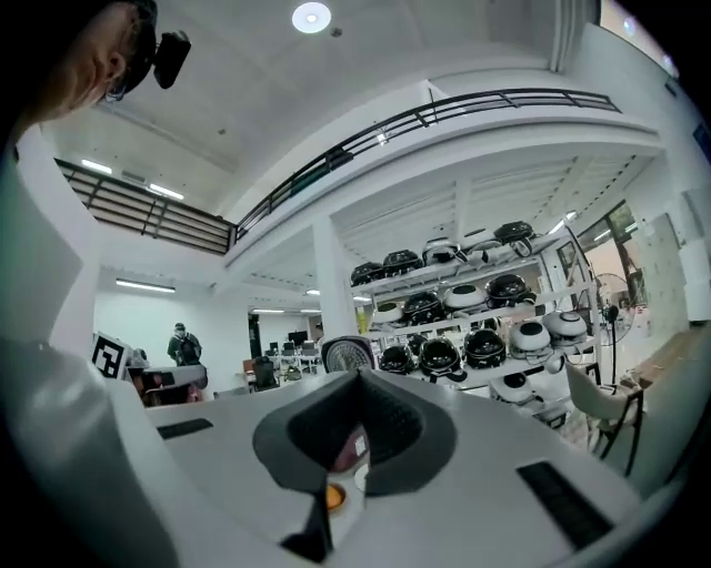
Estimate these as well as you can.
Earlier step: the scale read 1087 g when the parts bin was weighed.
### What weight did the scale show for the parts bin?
The scale showed 1087 g.

### What is the distance between the camera and point (432, 164) (m)?
1.2m

### Please tell me whether point (387, 165) or the point at pixel (349, 356) is farther from the camera.
point (387, 165)

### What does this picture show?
A fisheye view past a gripper's dark fingers shows a bright two-level room with a white rack of black and white rounded devices, some chairs, a person standing in the background, and part of someone's head close to the camera.

### Which is closer to where the photo was taken from, point (218, 344) or point (293, 217)?
point (293, 217)

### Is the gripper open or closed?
The gripper looks nearly closed, with its finger tips close together and a gap between them nearer the camera.

### How far are point (218, 344) and the point at pixel (349, 356) from each other (m)?
4.4m

